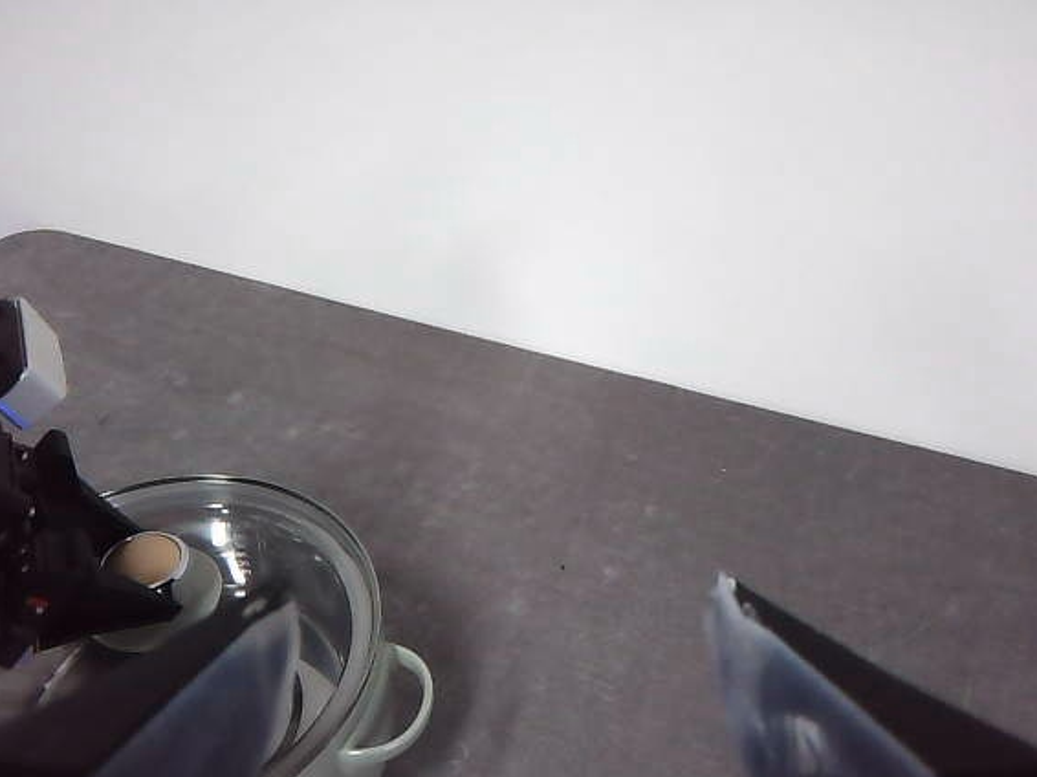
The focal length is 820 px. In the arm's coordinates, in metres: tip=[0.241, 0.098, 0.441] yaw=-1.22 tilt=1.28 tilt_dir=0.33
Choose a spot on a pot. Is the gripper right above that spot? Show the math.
Pot: pixel (338, 768)
Where the gripper would land: below the picture
Gap right in the picture ≈ -0.054 m
Gap up in the picture ≈ 0.144 m
Picture right, in the arm's axes = (cos(yaw), sin(yaw)) = (cos(-1.22), sin(-1.22)) = (0.344, -0.939)
Picture up, in the arm's axes = (-sin(yaw), cos(yaw)) = (0.939, 0.344)
Move = gap right · picture right + gap up · picture up = -0.054 · (0.344, -0.939) + 0.144 · (0.939, 0.344) = (0.117, 0.100) m
Goal = tip + move = (0.241, 0.098) + (0.117, 0.100) = (0.358, 0.198) m
Distance to move = √(0.117² + 0.100²) = 0.154 m
Lined up (within 0.02 m)? 0.154 ≥ 0.02, so no
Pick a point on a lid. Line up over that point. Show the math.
Lid: pixel (273, 541)
Where the gripper would land: below the picture
Gap right in the picture ≈ -0.118 m
Gap up in the picture ≈ 0.288 m
Picture right, in the arm's axes = (cos(yaw), sin(yaw)) = (cos(-1.22), sin(-1.22)) = (0.344, -0.939)
Picture up, in the arm's axes = (-sin(yaw), cos(yaw)) = (0.939, 0.344)
Move = gap right · picture right + gap up · picture up = -0.118 · (0.344, -0.939) + 0.288 · (0.939, 0.344) = (0.230, 0.210) m
Goal = tip + move = (0.241, 0.098) + (0.230, 0.210) = (0.471, 0.308) m
Distance to move = √(0.230² + 0.210²) = 0.311 m
Lined up before moving (within 0.02 m)? 0.311 ≥ 0.02, so no
